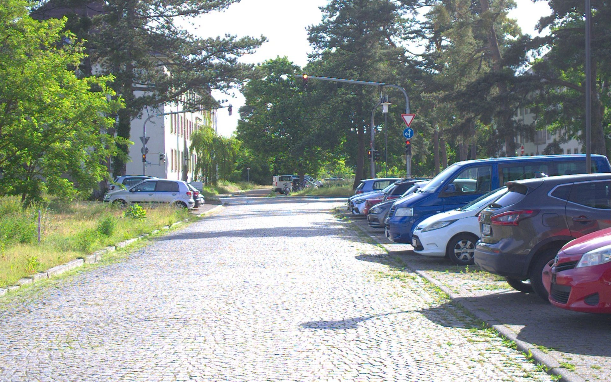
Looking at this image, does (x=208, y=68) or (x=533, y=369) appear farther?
(x=208, y=68)

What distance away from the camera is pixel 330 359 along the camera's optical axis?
9134 mm

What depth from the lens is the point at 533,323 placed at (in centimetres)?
1190

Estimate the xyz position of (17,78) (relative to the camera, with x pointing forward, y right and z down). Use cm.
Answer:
(4198, -1099, -417)

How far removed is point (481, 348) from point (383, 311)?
228 centimetres

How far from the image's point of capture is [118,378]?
27.3 feet

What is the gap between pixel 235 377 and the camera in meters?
8.36

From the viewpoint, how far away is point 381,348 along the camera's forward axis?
9881mm

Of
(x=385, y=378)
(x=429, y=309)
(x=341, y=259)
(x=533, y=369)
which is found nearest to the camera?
(x=385, y=378)

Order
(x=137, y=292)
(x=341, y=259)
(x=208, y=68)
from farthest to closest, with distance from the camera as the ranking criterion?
(x=208, y=68)
(x=341, y=259)
(x=137, y=292)

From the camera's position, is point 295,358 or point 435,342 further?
point 435,342

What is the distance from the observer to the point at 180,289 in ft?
49.0

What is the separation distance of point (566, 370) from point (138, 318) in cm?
496

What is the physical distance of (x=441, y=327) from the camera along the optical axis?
11561mm

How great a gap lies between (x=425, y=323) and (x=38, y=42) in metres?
34.1

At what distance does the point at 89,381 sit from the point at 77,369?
50cm

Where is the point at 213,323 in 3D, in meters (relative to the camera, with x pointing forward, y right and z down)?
(11.40, -0.94, 1.42)

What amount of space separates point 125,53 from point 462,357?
53899 millimetres

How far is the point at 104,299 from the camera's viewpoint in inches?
551

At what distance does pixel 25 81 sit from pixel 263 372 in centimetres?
3580

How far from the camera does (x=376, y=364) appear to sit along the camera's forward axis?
9.03 meters

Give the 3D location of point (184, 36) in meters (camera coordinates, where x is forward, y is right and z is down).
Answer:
(68.90, -7.53, -9.48)
